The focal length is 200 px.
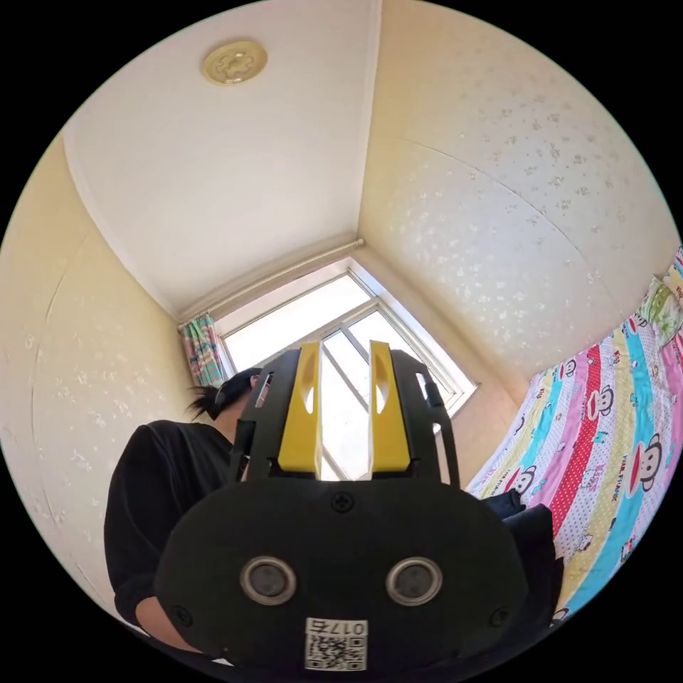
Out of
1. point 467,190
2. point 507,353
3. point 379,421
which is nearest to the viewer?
point 379,421

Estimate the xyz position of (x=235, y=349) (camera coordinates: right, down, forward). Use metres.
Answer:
(-1.272, 0.023, 2.187)

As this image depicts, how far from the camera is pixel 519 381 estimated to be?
1501mm

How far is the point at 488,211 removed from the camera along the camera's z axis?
1.027 metres

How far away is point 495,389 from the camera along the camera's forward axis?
168.3 centimetres

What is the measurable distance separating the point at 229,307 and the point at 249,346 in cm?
51.1

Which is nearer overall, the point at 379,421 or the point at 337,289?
the point at 379,421

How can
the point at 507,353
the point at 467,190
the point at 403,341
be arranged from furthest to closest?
the point at 403,341 > the point at 507,353 > the point at 467,190

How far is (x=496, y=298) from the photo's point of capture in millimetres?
1402

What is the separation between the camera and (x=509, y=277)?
119.0 cm

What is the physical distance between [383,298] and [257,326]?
1594 mm

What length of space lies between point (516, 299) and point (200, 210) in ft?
8.806

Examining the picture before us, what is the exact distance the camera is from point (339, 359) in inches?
83.59

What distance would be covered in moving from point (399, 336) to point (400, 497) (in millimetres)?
2304

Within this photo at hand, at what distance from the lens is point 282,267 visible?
2240 millimetres

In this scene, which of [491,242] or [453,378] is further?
[453,378]

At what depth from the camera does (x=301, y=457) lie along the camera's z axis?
6.1 centimetres

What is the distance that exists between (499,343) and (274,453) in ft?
7.105

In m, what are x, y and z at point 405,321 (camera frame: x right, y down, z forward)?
(0.737, -0.301, 2.250)

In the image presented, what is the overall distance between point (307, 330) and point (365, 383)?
0.897 meters

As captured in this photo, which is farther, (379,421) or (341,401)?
(341,401)

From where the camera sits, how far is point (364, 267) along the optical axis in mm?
2403

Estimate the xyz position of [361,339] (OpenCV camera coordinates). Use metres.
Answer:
(0.214, -0.098, 2.246)
